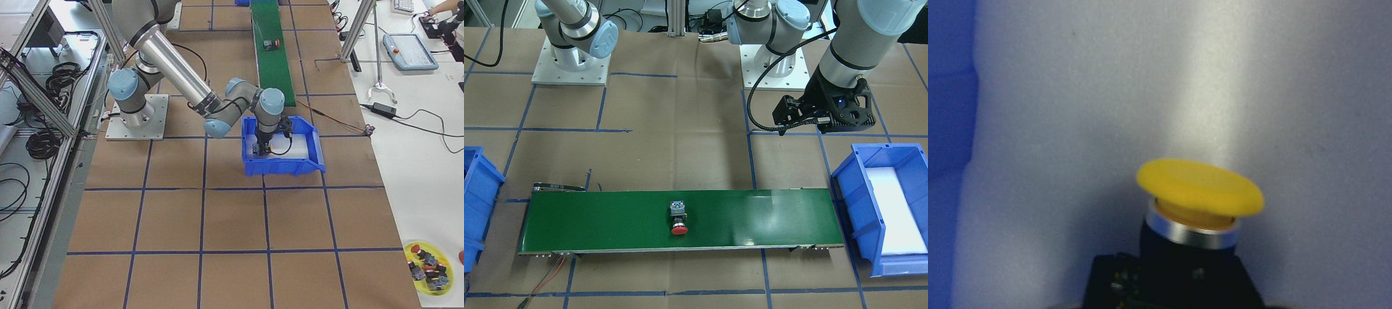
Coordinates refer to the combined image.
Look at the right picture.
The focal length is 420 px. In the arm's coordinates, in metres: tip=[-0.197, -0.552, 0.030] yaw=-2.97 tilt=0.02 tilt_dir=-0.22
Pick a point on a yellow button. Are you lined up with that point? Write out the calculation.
Yellow button: at (1198, 188)
Going straight down, the gripper lands at: (1166, 282)
Gap right in the picture ≈ 0.010 m
Gap up in the picture ≈ 0.040 m
Picture right, in the arm's axes = (cos(yaw), sin(yaw)) = (cos(-2.97), sin(-2.97)) = (-0.985, -0.171)
Picture up, in the arm's axes = (-sin(yaw), cos(yaw)) = (0.171, -0.985)
Move = gap right * picture right + gap up * picture up = 0.010 * (-0.985, -0.171) + 0.040 * (0.171, -0.985) = (-0.003, -0.041) m
Target = tip + move = (-0.197, -0.552) + (-0.003, -0.041) = (-0.200, -0.593) m
Distance to move = sqrt((-0.003)^2 + (-0.041)^2) = 0.041 m
Lined up (within 0.02 m)? 0.041 >= 0.02, so no
